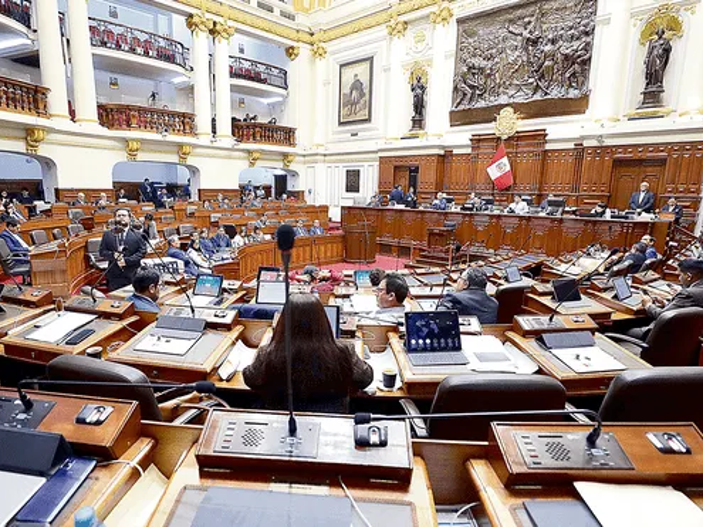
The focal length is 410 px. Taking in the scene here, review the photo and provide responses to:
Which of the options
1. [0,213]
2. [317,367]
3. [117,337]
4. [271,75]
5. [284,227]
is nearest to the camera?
[284,227]

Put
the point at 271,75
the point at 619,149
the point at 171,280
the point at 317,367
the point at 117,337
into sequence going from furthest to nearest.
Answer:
1. the point at 271,75
2. the point at 619,149
3. the point at 171,280
4. the point at 117,337
5. the point at 317,367

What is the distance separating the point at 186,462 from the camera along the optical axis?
3.79ft

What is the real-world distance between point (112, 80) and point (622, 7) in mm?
15658

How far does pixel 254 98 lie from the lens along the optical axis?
18820 millimetres

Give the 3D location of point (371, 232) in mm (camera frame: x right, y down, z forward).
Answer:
(496, -835, 11008)

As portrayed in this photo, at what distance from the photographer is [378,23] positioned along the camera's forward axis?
14.6m

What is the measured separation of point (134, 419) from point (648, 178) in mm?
11969

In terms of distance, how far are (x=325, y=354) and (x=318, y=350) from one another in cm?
4

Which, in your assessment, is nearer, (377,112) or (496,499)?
(496,499)

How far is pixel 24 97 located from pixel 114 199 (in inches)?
125

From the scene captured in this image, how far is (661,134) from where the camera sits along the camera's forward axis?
977 centimetres

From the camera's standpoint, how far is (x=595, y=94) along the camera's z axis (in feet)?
35.0

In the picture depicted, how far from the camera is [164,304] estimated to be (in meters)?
3.34

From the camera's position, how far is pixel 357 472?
1104 mm

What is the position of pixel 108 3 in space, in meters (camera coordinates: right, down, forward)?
(-8.81, -9.40, 14.24)

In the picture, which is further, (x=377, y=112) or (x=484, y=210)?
(x=377, y=112)

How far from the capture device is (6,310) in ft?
9.45

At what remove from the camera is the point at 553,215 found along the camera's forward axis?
30.0ft

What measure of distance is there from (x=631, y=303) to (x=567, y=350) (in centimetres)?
201

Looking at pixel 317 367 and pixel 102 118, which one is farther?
pixel 102 118

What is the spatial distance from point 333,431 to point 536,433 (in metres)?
0.60

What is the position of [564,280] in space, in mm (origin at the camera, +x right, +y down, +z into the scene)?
(1836, 148, 3701)
